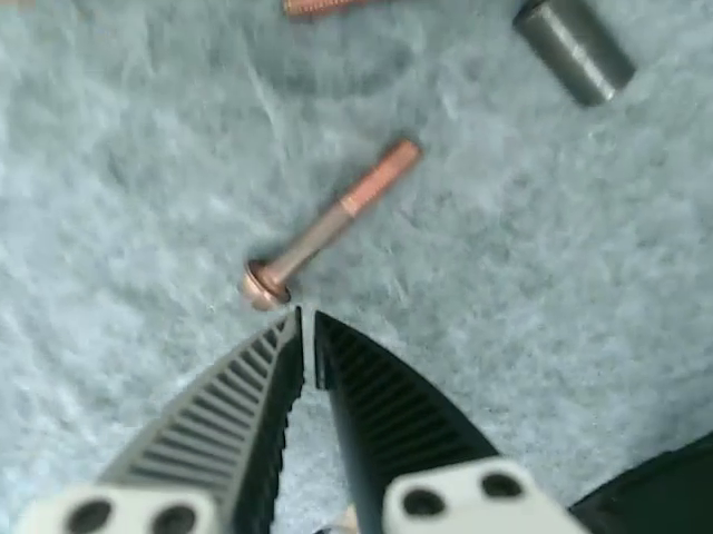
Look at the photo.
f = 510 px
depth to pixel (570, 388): 20.5cm
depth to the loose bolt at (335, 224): 16.6cm
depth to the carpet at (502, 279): 18.4cm
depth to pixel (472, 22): 14.7cm
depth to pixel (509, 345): 19.6cm
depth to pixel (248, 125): 15.8cm
